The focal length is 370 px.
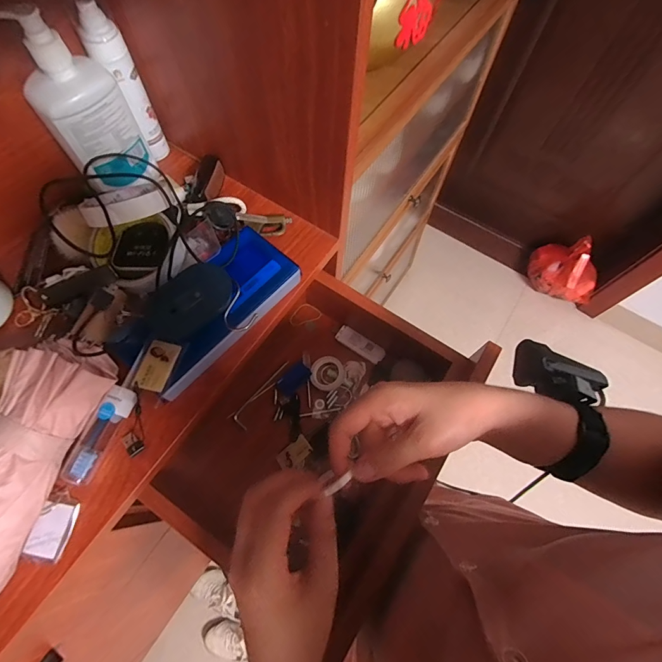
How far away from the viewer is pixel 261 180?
46.6 cm

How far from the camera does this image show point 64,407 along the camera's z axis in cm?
32.1

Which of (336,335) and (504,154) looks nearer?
(336,335)

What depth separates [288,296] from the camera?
0.438 m

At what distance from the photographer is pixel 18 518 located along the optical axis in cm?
29.2

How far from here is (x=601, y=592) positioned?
18.8 cm

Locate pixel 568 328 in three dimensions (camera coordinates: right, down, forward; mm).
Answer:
(1099, -10, 1714)

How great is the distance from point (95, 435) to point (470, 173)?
72.26 inches

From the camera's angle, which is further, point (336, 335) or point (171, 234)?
point (336, 335)

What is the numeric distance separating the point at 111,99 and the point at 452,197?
1.722m

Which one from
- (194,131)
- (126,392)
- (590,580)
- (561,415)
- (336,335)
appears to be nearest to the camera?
(590,580)

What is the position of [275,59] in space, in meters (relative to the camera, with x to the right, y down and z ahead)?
(-0.047, -0.231, 0.314)

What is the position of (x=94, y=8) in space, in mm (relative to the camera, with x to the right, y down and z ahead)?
(-232, -317, 363)

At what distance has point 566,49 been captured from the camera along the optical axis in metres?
1.199

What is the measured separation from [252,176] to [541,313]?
5.412ft

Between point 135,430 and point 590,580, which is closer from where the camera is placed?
point 590,580

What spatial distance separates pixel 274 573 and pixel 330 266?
385mm

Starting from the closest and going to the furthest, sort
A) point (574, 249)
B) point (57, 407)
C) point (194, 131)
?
1. point (57, 407)
2. point (194, 131)
3. point (574, 249)

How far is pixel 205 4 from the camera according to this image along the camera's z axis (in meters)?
0.312

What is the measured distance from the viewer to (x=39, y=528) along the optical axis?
33.4 centimetres

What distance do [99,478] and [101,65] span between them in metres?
0.416

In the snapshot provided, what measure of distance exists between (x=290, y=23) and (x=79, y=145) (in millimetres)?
263

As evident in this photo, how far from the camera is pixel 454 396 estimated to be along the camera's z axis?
0.861 feet
